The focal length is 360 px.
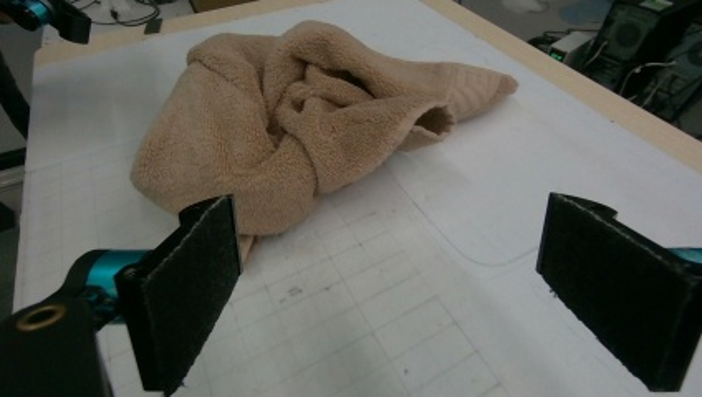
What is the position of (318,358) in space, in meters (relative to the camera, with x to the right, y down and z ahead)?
(-0.018, 0.091, 0.203)

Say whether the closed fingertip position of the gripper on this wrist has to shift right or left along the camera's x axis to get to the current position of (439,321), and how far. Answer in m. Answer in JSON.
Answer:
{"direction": "right", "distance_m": 0.045}

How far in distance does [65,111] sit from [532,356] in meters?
0.46

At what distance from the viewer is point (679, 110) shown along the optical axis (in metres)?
1.33

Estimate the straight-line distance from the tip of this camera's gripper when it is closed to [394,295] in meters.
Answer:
0.13

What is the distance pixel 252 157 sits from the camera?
223mm

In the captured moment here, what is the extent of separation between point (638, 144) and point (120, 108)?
19.64 inches

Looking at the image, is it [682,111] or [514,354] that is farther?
[682,111]

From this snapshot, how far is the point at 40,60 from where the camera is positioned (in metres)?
0.43

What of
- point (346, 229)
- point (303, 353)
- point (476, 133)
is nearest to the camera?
point (303, 353)

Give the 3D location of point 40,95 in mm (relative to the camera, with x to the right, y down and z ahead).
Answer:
(-331, -110, 381)

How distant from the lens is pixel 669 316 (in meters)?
0.06

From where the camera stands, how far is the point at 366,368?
0.20 m

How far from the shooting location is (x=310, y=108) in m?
0.25

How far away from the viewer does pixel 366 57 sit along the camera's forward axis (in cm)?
29.1

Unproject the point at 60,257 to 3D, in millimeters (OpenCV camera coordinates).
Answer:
(-204, 42, 251)

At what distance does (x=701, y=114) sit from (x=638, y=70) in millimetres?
303

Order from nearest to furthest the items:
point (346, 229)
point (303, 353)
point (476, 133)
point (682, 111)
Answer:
point (303, 353) → point (346, 229) → point (476, 133) → point (682, 111)

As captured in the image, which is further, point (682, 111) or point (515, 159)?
point (682, 111)

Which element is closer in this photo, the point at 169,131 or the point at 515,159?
the point at 169,131

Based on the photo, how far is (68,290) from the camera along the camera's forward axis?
6.9cm

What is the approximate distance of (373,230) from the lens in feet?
0.85

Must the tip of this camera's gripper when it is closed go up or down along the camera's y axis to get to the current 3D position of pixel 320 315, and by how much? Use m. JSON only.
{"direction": "down", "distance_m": 0.065}

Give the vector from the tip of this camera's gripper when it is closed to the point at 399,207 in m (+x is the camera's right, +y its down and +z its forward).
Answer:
(0.029, 0.001, 0.161)

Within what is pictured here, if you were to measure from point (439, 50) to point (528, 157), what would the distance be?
0.20m

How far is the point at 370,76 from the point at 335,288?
16.6cm

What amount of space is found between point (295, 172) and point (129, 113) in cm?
23.6
